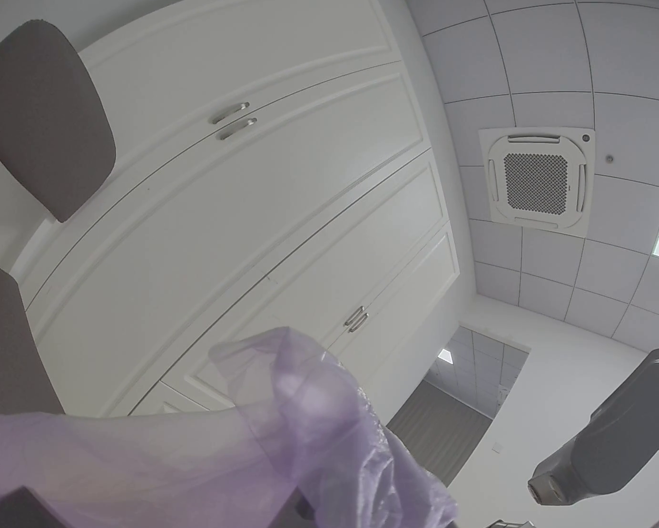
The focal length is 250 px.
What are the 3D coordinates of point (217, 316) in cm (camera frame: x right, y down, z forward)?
(-32.2, 14.2, 67.0)

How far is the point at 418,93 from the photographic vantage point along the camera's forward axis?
1607mm

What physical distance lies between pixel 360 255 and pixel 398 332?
0.50m

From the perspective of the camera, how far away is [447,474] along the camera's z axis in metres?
4.17

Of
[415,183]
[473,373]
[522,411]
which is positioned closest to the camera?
[415,183]

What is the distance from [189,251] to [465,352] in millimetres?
4757

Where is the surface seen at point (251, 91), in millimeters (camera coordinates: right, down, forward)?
(-216, -466, 596)

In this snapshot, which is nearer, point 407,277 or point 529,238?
point 407,277

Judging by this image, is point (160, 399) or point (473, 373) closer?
point (160, 399)

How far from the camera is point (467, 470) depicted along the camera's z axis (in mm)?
1508

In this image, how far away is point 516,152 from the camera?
149.5 centimetres

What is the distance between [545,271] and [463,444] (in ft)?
17.41

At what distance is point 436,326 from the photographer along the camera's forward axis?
2.46 meters

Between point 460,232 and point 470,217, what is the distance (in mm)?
194

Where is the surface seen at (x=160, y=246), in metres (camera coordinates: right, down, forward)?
(-0.418, -0.054, 0.559)

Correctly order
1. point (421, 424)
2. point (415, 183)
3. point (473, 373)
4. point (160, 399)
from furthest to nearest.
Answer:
point (421, 424) → point (473, 373) → point (415, 183) → point (160, 399)

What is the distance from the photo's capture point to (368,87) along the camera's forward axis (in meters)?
0.78

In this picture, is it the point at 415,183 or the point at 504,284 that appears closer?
the point at 415,183

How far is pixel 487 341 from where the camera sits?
127.25 inches

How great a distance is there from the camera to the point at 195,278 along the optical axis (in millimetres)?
620

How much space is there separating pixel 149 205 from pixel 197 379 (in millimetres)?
500

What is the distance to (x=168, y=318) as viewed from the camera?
0.59 metres

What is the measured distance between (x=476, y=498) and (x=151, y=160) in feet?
9.43
